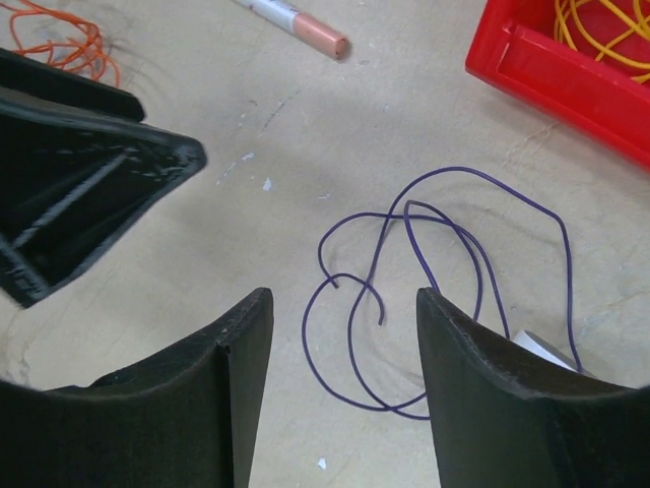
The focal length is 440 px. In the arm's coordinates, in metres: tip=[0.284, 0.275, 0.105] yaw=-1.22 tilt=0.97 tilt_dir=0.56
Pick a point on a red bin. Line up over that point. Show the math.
Red bin: pixel (601, 97)
Going straight down, the gripper lands at: (397, 286)
Offset right in the image ≈ 0.091 m
Offset up in the image ≈ 0.077 m
Image right, in the arm's axes = (cos(yaw), sin(yaw)) = (cos(-1.22), sin(-1.22)) = (0.344, -0.939)
Image up, in the arm's axes = (-sin(yaw), cos(yaw)) = (0.939, 0.344)
Move = offset right × image right + offset up × image up = 0.091 × (0.344, -0.939) + 0.077 × (0.939, 0.344) = (0.104, -0.059) m
Goal = tip + move = (0.284, 0.275) + (0.104, -0.059) = (0.388, 0.216) m
Distance to move = √(0.104² + (-0.059)²) = 0.120 m
Lined up to begin with (within 0.02 m)? 0.120 ≥ 0.02, so no
